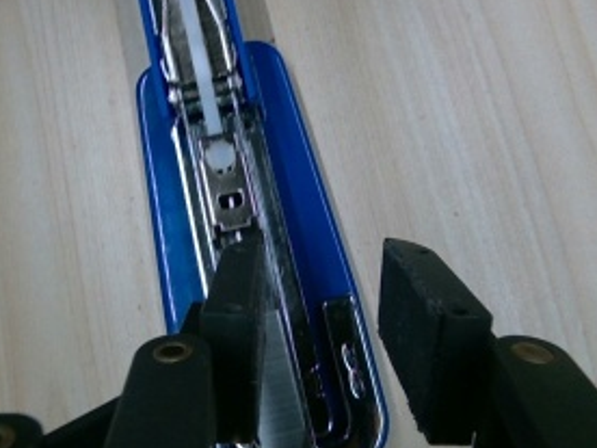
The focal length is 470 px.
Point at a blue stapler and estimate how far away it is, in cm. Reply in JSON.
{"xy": [234, 178], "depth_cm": 12.4}
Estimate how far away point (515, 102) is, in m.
0.153
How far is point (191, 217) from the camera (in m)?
0.135
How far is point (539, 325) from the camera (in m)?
0.142
